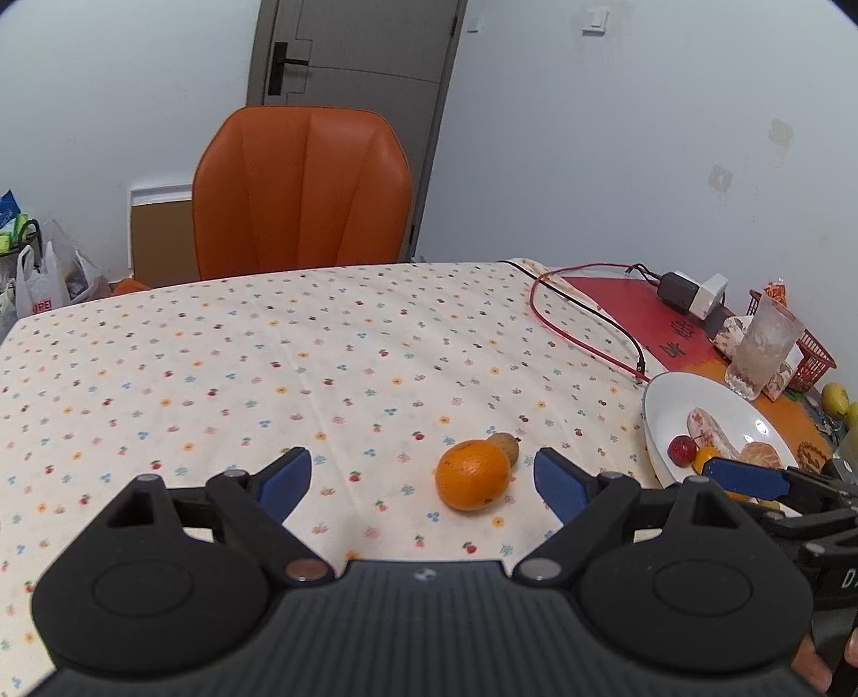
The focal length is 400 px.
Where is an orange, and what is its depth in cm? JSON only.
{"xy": [472, 475], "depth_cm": 21.2}
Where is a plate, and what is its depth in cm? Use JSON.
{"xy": [671, 395], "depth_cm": 32.1}
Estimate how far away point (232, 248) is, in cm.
77.4
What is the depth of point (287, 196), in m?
0.814
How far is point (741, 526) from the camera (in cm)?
6.3
